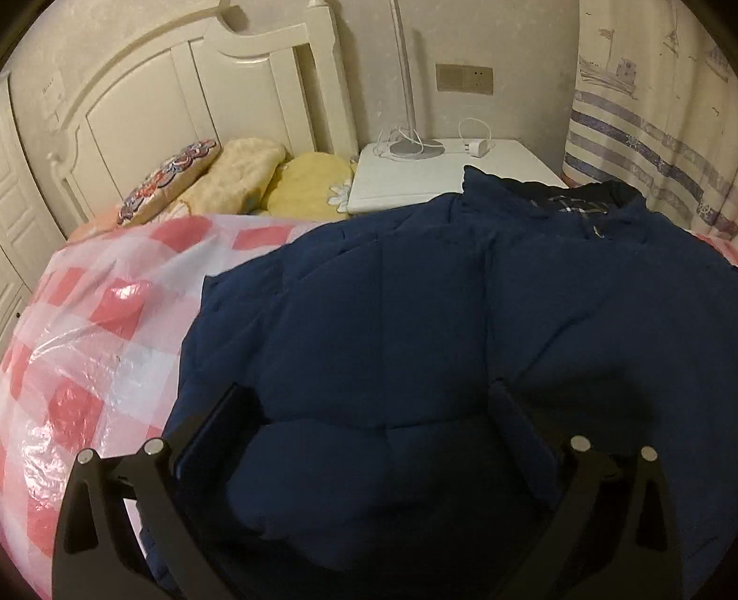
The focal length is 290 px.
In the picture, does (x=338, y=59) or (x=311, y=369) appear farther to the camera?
(x=338, y=59)

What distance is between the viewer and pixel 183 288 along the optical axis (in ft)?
0.68

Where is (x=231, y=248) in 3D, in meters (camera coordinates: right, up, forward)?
(-0.122, 0.046, 0.238)

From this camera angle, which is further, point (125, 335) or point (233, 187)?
point (233, 187)

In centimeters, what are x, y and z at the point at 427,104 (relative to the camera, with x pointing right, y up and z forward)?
(16.7, 55.8, 68.3)

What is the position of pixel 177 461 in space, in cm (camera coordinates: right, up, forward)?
(-5.4, -4.5, 6.0)

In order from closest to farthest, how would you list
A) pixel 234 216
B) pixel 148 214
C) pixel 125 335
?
pixel 125 335 → pixel 234 216 → pixel 148 214

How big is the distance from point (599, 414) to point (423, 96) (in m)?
0.85

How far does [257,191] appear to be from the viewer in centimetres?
61.4

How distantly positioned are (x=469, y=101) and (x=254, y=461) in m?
0.92

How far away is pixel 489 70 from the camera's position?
0.58m

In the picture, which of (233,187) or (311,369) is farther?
(233,187)

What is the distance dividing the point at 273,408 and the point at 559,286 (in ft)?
0.45

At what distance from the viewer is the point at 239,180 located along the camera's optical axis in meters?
0.59

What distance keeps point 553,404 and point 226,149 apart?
2.864 feet

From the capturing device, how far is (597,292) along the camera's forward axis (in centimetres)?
10.7

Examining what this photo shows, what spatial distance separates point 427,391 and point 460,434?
21 mm

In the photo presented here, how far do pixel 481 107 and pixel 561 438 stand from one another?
2.933 ft

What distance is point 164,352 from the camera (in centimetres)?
17.1

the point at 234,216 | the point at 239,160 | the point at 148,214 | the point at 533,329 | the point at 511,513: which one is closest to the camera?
the point at 511,513

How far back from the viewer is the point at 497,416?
0.09 m

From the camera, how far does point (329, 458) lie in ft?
0.30

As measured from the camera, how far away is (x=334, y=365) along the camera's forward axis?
0.360 ft
